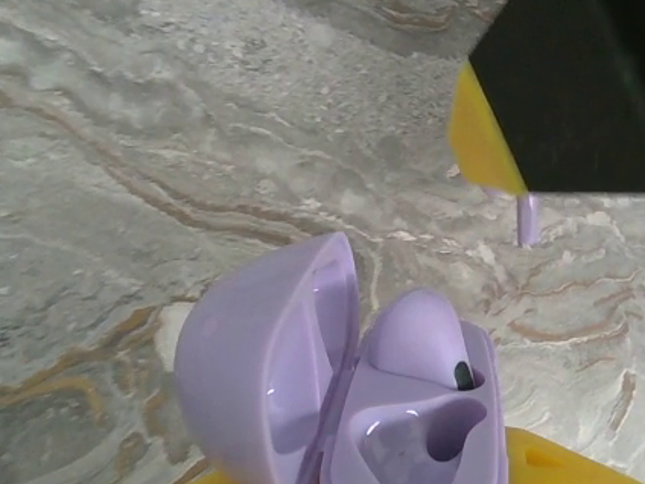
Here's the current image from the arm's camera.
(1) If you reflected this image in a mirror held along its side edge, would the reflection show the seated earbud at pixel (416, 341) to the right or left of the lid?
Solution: left
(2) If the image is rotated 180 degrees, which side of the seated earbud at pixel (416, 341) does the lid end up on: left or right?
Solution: right
